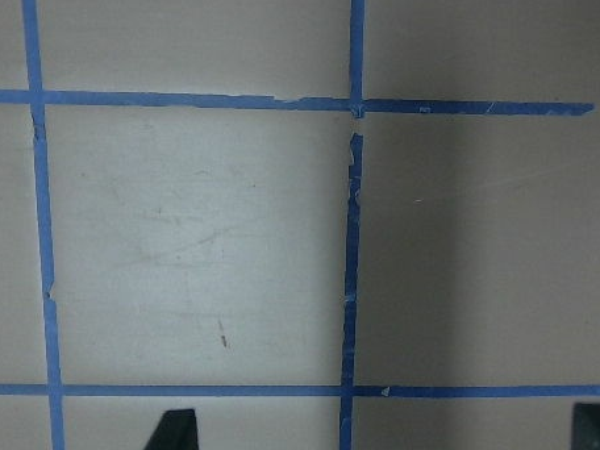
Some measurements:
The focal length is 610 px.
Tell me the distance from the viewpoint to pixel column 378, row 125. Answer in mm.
Approximately 470 millimetres
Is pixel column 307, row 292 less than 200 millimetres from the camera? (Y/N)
N
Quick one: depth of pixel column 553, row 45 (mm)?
Approximately 454 millimetres
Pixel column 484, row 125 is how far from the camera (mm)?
Approximately 469 millimetres
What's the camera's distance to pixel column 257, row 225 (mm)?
Approximately 490 millimetres
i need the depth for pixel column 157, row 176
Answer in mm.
Approximately 481 millimetres
